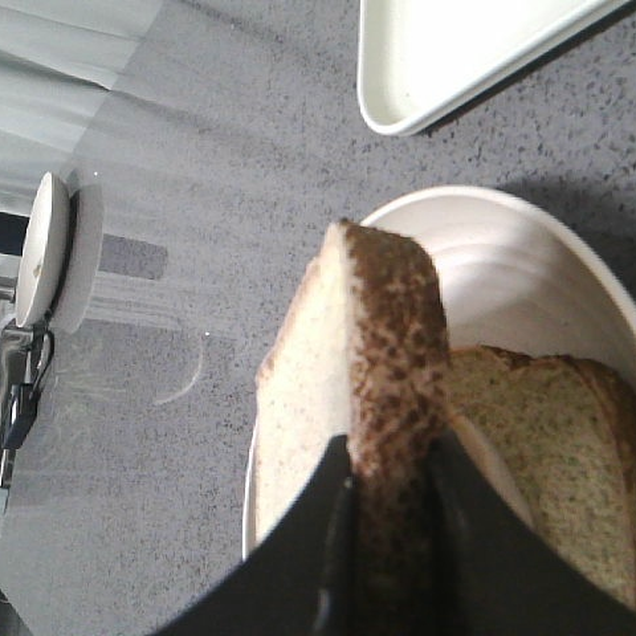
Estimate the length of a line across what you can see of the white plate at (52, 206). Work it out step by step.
True size ≈ 19.8 cm
Edge pixels: (29, 325), (59, 177)
Size in pixels = sqrt((59 - 29)^2 + (325 - 177)^2) = 151 px
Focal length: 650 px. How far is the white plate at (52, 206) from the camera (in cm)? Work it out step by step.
Distance from the camera = focal length * true size / size in pixels = 650 * 19.8 / 151 = 85.2 cm
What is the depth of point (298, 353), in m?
0.171
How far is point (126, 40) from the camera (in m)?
0.712
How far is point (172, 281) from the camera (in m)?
0.481
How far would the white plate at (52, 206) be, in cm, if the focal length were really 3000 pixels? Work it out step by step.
Distance from the camera = focal length * true size / size in pixels = 3000 * 19.8 / 151 = 393.4 cm
